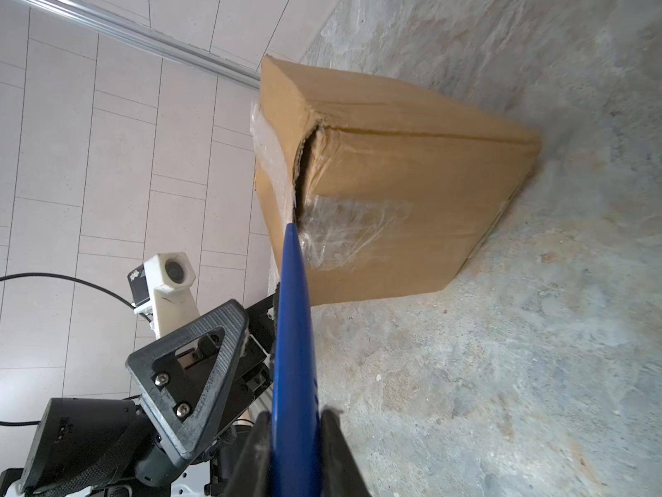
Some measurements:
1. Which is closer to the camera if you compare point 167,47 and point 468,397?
Point 468,397
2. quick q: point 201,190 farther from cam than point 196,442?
Yes
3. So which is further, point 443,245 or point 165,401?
Point 443,245
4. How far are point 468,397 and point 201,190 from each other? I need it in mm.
~688 mm
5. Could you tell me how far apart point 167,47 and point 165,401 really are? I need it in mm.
~786 mm
